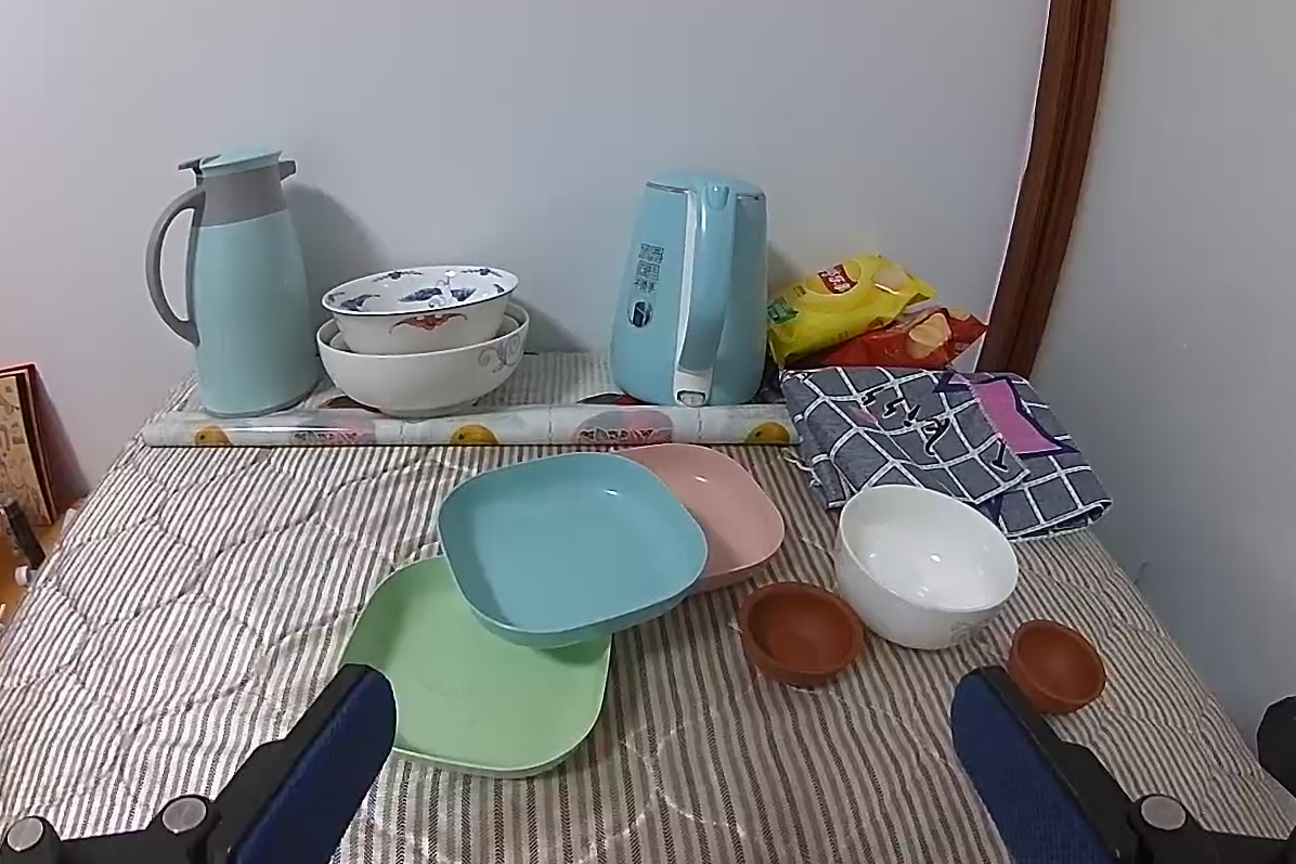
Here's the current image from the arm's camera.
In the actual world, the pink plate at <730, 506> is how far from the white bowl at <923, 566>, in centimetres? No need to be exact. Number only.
15
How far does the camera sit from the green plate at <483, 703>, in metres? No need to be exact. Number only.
0.33
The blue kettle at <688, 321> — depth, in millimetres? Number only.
500
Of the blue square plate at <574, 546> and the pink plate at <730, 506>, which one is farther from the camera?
pink plate
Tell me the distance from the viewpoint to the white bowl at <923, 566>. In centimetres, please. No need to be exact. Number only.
43
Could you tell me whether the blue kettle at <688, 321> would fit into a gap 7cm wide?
No
